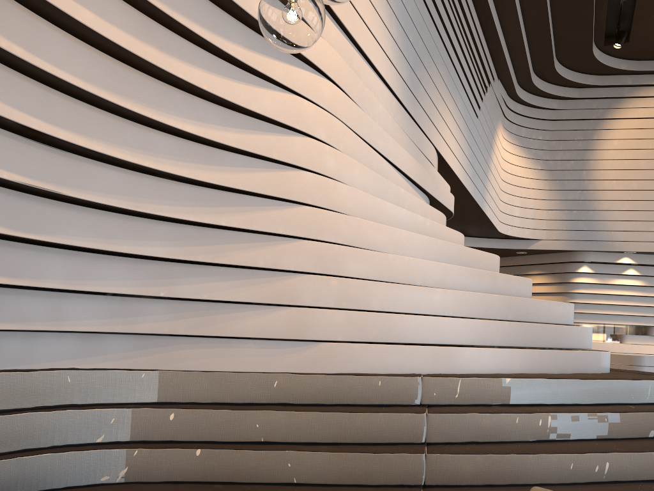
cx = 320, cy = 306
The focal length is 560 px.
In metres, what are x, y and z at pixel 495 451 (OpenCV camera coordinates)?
(0.92, 0.76, 2.96)

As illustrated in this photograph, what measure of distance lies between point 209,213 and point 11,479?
143cm

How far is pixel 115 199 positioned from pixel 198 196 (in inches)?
16.1

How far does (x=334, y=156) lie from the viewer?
3.15m

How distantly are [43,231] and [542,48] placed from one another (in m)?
8.73

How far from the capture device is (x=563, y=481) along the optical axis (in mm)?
3017

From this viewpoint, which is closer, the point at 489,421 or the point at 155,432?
the point at 155,432

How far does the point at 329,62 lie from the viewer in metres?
3.07

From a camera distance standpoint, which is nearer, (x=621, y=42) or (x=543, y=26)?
(x=543, y=26)

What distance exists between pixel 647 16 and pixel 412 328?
7.88m

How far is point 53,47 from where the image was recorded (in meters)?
1.94

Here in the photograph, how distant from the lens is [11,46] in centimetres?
179

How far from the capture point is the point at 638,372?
177 inches

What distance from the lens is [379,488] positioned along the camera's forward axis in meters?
2.80

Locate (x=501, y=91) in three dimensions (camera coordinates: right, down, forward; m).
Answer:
(2.93, -3.48, 9.13)

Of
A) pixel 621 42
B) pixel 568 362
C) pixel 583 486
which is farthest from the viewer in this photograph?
pixel 621 42

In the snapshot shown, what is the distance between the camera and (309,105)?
9.69 ft

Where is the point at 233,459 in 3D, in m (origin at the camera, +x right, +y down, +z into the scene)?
(-0.42, 0.74, 2.72)

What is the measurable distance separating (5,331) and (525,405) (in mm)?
2902

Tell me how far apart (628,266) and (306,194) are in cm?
924

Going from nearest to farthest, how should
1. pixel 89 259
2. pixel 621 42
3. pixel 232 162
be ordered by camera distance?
pixel 89 259
pixel 232 162
pixel 621 42

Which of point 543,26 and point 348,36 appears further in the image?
point 543,26

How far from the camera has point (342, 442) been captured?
9.55 feet
